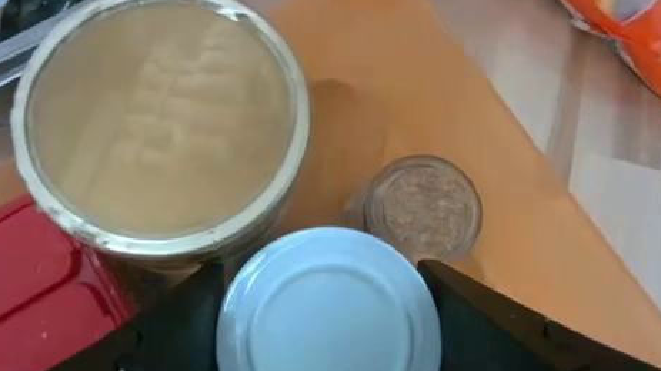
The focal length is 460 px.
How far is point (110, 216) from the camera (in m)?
0.091
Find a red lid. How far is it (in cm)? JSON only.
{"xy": [10, 300], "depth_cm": 11.0}
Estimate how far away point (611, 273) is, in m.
0.208
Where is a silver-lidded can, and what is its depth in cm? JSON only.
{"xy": [190, 246], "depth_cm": 8.9}
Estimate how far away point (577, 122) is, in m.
0.220
